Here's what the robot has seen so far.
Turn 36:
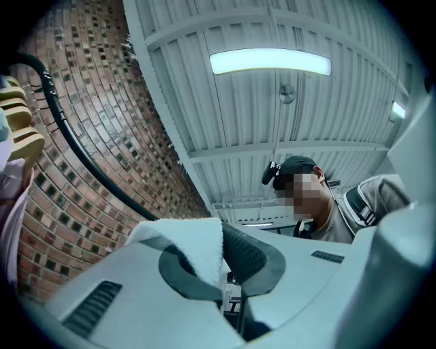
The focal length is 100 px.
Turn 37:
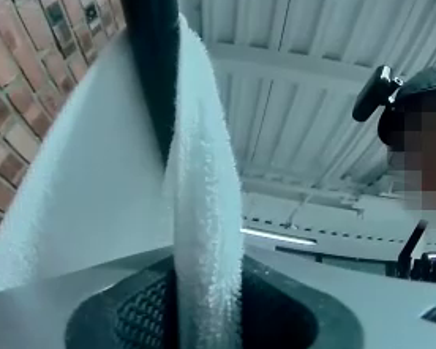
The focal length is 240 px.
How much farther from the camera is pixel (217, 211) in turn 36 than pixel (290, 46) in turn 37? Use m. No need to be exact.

1.7 meters

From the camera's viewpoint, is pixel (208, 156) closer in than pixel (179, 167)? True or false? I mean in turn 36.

false

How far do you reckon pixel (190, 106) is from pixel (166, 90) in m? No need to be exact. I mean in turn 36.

approximately 0.4 meters

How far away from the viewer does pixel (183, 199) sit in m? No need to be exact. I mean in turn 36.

approximately 1.3 meters

